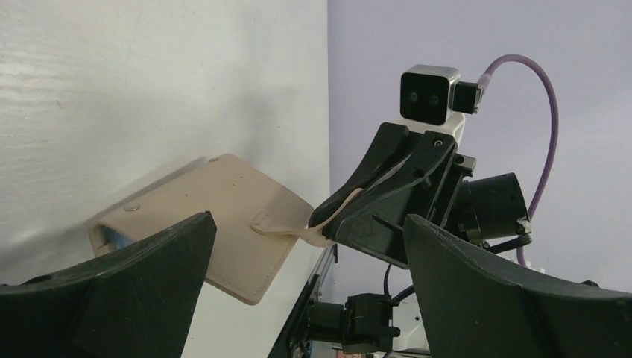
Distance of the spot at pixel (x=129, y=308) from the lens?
approximately 8.4 centimeters

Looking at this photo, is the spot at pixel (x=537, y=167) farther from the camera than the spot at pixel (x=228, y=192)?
yep

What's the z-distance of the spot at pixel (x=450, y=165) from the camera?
approximately 23.6 centimeters

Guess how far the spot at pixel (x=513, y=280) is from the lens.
approximately 7.3 centimeters

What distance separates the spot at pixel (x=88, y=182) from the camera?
approximately 15.0 centimeters

